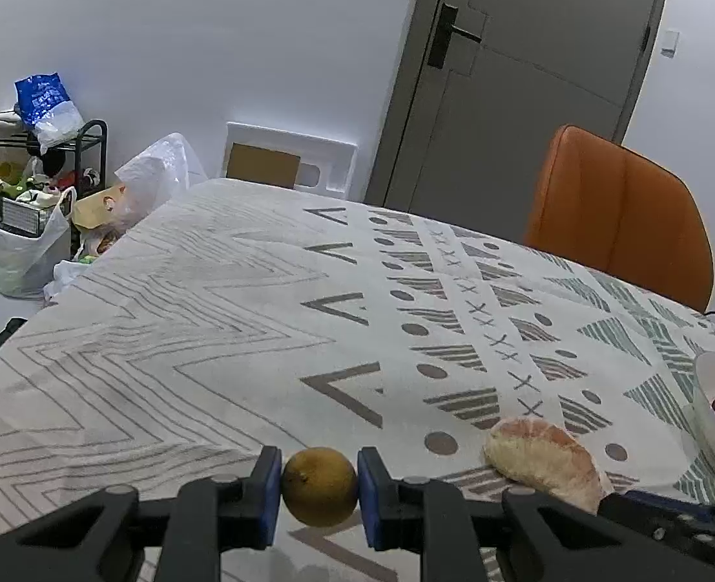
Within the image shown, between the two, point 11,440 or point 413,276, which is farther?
point 413,276

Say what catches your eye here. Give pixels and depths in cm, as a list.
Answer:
- small brownish-yellow round fruit (318, 485): 11.9 cm
- shoe rack (92, 140): 148.5 cm
- orange chair (621, 217): 79.5 cm

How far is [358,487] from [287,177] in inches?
62.83

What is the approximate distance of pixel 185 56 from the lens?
145.5cm

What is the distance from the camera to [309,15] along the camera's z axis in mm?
1413

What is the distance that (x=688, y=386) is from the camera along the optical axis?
35.5cm

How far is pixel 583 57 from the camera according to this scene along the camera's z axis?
4.795ft

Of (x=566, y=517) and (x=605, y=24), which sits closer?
(x=566, y=517)

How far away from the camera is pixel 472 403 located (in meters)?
0.256

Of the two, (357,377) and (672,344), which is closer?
(357,377)

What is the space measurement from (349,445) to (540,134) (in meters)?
1.676

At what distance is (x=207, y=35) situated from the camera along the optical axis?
4.676ft

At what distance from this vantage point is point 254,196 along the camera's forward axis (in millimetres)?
459

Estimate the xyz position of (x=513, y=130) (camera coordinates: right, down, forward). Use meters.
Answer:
(0.564, -0.585, 1.604)

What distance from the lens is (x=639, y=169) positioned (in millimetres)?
792

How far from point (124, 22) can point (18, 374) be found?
168.0 centimetres

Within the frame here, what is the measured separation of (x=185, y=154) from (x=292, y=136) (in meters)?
0.370

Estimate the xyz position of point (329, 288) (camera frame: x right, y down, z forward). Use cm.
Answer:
(-2.0, -0.2, 33.4)
